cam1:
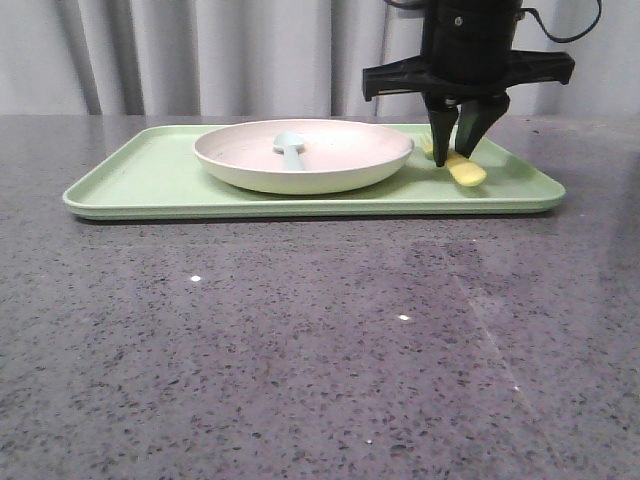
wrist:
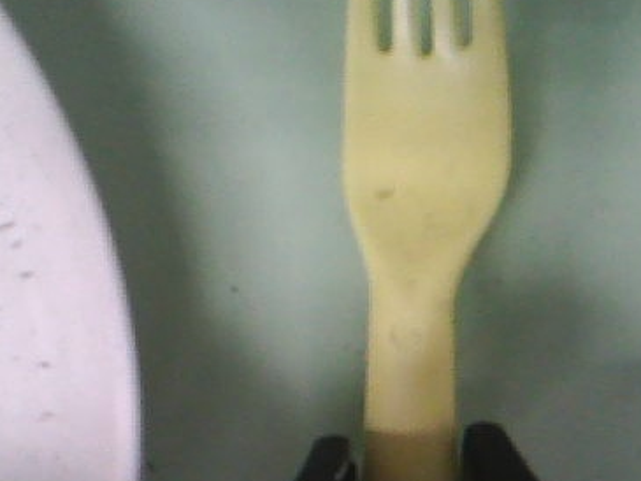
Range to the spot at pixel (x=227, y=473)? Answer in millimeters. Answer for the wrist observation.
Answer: 135
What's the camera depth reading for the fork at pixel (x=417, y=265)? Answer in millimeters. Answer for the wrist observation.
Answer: 120
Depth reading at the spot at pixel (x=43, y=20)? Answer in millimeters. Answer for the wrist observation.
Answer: 140
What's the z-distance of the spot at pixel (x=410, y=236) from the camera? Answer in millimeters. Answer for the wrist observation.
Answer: 121
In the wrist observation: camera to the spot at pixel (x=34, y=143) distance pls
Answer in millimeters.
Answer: 123
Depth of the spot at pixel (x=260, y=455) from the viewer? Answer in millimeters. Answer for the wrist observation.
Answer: 135
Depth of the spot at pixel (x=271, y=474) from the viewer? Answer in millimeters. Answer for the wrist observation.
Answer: 135
